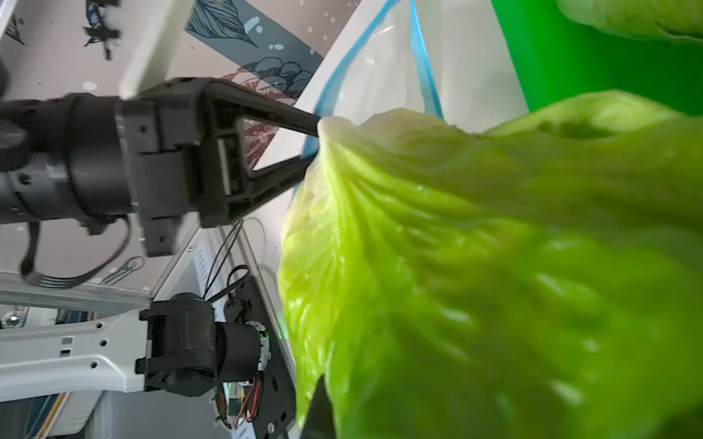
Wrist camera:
Does the surface at (x=368, y=2) appear closer to the camera than the surface at (x=548, y=34) in this picture? Reply YES or NO. NO
How far does the surface at (x=255, y=19) lie from the point of view of this shot? 562 mm
depth from camera for the surface at (x=198, y=127) 159 mm
Which sits closer to the camera, the surface at (x=177, y=369) or the surface at (x=4, y=197), in this frame? the surface at (x=4, y=197)
